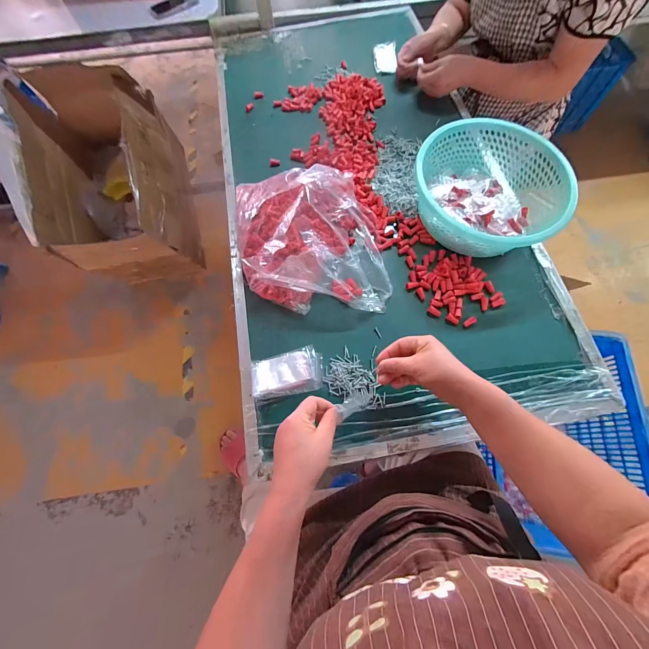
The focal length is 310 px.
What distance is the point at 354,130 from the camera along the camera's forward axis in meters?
0.74

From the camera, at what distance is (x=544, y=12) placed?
2.195 feet

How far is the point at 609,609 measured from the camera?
19.3 centimetres

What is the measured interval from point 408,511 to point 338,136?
29.94 inches

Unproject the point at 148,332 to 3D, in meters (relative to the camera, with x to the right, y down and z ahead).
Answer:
(-0.843, 0.040, 1.482)

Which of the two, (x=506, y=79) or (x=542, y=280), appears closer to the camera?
(x=542, y=280)

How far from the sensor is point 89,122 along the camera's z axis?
4.204ft

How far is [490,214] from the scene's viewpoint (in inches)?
22.74

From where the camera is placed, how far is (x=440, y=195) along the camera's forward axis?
61.1 centimetres

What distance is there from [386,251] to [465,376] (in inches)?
12.51

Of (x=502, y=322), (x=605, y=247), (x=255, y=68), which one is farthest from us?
(x=605, y=247)

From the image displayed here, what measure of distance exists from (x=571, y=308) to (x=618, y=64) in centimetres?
184.3

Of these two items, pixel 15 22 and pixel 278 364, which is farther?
pixel 15 22

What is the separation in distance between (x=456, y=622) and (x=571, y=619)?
6.8 centimetres

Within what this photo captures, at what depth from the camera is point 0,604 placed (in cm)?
98.4

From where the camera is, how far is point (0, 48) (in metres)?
1.01

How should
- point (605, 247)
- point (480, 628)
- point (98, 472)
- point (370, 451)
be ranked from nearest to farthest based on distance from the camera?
point (480, 628) → point (370, 451) → point (98, 472) → point (605, 247)

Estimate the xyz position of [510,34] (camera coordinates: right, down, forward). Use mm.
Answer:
(441, -689, 733)

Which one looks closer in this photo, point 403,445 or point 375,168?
point 403,445

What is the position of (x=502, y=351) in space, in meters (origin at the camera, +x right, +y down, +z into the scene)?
(0.307, 0.047, 0.533)

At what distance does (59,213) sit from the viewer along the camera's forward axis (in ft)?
3.78

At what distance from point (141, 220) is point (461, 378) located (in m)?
1.09

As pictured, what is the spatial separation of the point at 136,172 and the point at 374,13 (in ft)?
2.94
